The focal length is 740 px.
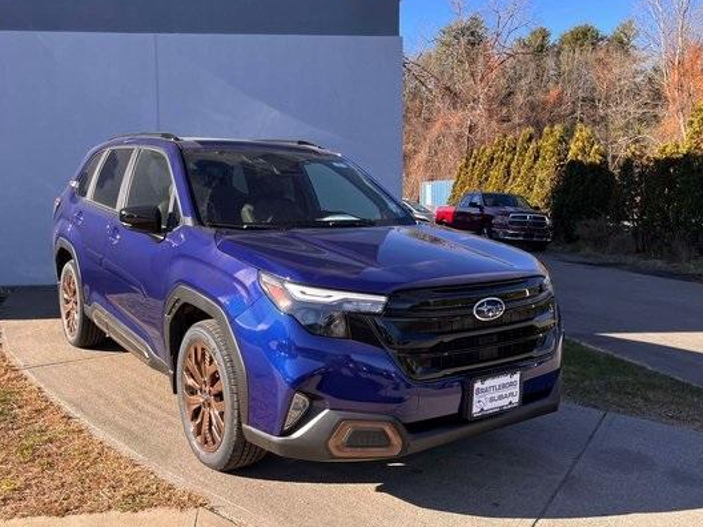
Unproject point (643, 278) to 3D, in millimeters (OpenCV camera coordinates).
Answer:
(5611, 294, 14388)

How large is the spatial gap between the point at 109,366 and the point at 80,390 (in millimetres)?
643

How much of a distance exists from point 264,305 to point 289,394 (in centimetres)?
44

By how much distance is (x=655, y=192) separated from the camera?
18.3 metres

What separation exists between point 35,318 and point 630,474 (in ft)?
20.9

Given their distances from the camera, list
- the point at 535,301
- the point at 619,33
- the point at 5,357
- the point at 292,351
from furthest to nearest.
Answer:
the point at 619,33 > the point at 5,357 > the point at 535,301 > the point at 292,351

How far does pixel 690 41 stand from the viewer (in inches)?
1416

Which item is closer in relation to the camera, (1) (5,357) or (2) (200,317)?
(2) (200,317)

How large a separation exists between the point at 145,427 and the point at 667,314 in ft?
25.2

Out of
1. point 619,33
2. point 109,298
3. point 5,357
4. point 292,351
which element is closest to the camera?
point 292,351

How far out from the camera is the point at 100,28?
34.2ft

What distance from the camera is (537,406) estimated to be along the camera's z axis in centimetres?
401

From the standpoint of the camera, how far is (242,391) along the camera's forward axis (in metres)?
3.62

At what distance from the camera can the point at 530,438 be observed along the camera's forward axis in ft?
15.8

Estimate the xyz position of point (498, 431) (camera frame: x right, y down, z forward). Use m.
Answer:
(0.97, 1.11, 4.91)

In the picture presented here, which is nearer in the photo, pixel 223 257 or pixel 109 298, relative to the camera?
pixel 223 257

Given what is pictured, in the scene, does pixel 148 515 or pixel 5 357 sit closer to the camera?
pixel 148 515

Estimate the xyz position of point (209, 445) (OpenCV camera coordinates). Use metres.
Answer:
(-0.78, 1.00, 4.07)

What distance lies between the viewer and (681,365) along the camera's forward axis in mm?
7061

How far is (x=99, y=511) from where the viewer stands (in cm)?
362

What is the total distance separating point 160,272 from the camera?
4418 mm

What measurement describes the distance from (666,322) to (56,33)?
9.04m

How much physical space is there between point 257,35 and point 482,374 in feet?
26.8
